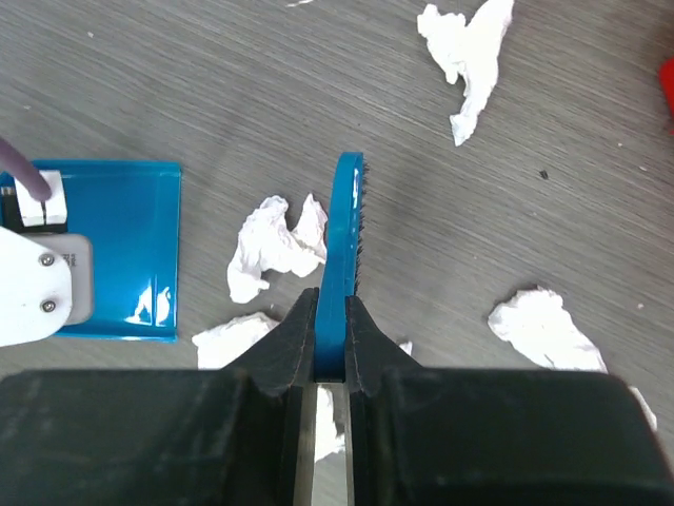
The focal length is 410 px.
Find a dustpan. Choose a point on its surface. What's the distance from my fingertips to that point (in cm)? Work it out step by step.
Where the fingertips would meet: at (330, 302), depth ≈ 14.9 cm
Dustpan: at (118, 237), depth ≈ 29.9 cm
Forward = object depth - fingertip depth = 29.9 - 14.9 = 15.0 cm
Right of the fingertips ≈ -15.8 cm
Down from the fingertips ≈ -2.9 cm
Straight-line distance = sqrt(forward^2 + right^2 + down^2) = sqrt(15.0^2 + (-15.8)^2 + (-2.9)^2) = 22.0 cm
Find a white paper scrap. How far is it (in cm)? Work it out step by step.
Location: (534, 322)
Edge pixels: (535, 362), (569, 314)
Size in the image = sqrt((569 - 535)^2 + (362 - 314)^2) = 59 px
Real size ≈ 3.9 cm
Depth = focal length * real size / size in the image = 410 * 3.9 / 59 = 27.1 cm
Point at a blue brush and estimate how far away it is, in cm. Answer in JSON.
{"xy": [340, 274], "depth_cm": 14.3}
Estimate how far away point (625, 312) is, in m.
0.273
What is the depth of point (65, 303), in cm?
17.8
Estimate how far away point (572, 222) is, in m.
0.274
